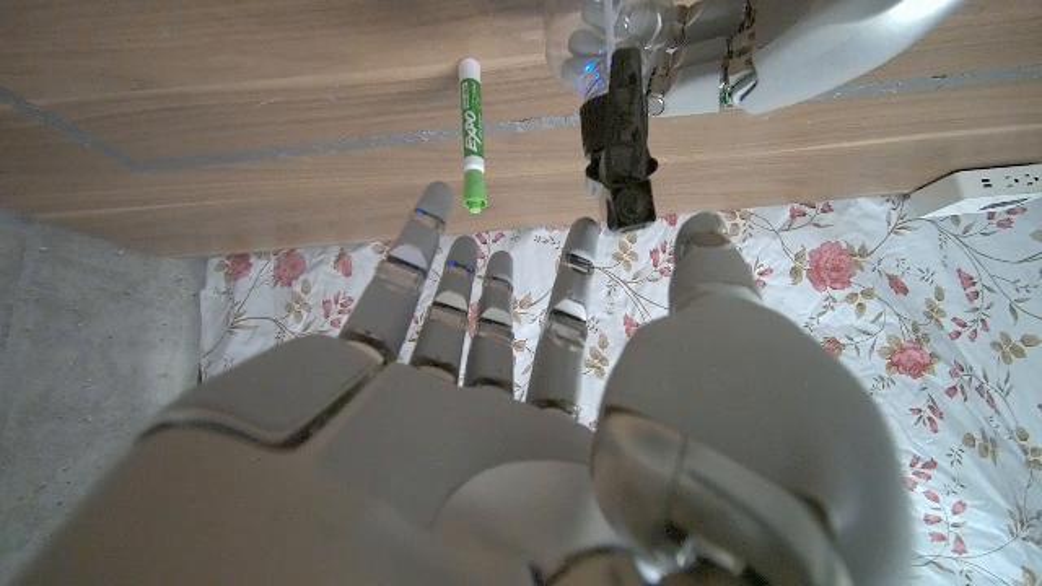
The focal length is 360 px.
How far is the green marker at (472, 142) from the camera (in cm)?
28.5
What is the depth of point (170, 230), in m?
0.527
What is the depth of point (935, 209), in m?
0.593
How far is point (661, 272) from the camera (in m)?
0.630
